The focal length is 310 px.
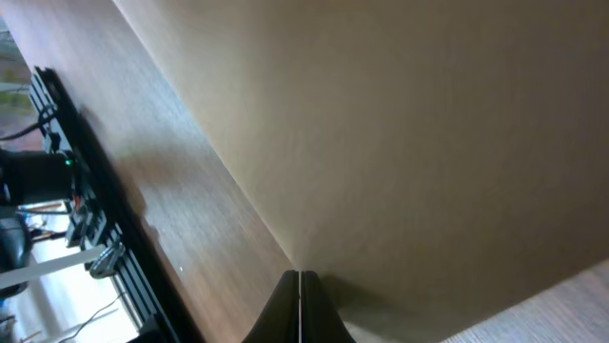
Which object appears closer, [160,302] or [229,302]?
[229,302]

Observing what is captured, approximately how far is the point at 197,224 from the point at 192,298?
8.9 centimetres

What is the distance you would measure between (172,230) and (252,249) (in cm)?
12.2

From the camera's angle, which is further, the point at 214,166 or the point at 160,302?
the point at 160,302

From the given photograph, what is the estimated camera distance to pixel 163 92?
0.328 meters

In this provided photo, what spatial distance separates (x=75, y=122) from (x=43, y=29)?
0.183 meters

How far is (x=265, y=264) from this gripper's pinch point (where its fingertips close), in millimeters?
184

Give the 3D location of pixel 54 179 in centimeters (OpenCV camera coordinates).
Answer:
(-31.0, 1.1, 38.3)

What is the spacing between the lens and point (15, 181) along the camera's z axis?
35.2 centimetres

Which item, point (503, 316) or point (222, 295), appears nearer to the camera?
point (503, 316)

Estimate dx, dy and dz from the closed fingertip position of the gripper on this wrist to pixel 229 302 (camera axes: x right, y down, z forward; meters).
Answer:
(-0.071, 0.094, 0.207)

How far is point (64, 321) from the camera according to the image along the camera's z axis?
8.880 ft

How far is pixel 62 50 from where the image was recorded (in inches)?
18.15

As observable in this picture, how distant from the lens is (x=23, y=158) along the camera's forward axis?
1.205 ft

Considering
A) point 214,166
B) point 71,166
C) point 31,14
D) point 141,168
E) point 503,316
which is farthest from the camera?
point 31,14

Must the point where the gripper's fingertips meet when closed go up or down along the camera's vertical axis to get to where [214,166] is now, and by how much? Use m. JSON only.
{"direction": "up", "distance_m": 0.039}

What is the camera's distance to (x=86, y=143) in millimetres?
435

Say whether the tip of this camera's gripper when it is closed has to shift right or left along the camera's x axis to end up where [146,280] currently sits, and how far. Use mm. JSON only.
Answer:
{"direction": "left", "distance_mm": 179}

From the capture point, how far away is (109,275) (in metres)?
0.403

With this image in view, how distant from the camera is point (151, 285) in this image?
35.1 centimetres

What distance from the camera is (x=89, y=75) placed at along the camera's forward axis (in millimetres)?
418

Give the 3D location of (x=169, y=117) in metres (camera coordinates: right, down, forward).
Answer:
(-0.139, -0.056, 0.325)

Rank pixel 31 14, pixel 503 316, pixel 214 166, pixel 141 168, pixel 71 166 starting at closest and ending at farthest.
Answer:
pixel 503 316 → pixel 214 166 → pixel 141 168 → pixel 71 166 → pixel 31 14

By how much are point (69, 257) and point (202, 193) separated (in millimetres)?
1580

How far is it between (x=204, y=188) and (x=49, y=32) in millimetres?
416

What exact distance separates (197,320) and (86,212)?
0.200 m

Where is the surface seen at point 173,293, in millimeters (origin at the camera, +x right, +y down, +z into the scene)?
(-149, 144, 358)
